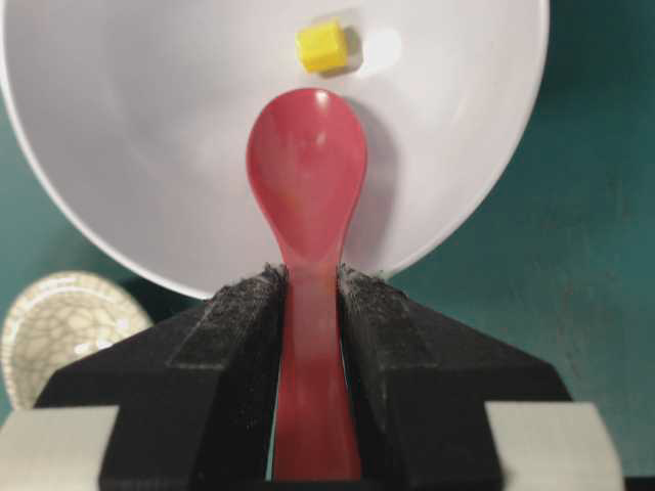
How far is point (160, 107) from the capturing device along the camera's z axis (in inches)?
8.93

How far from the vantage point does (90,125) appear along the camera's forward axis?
204 mm

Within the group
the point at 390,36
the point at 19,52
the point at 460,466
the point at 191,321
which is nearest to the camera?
the point at 460,466

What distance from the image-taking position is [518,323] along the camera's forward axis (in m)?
0.254

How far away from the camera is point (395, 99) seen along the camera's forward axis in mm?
230

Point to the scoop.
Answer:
(308, 165)

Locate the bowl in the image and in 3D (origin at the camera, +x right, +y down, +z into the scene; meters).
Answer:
(134,123), at (-0.062, -0.043, 0.218)

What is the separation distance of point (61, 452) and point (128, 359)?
20 mm

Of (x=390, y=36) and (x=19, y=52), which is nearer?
(x=19, y=52)

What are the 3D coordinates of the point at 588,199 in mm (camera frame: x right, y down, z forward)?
(98, -20, 245)

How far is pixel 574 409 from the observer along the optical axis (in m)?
0.078

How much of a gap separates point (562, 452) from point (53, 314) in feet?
0.717

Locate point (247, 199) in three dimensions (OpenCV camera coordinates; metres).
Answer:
(-0.026, -0.019, 0.225)

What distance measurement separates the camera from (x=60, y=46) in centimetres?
19.8

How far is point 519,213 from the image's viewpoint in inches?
9.75

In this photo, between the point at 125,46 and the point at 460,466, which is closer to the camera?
the point at 460,466

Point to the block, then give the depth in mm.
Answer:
(322, 46), 222 mm

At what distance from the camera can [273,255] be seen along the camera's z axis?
0.206 meters

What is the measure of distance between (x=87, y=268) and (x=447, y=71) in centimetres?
15.8
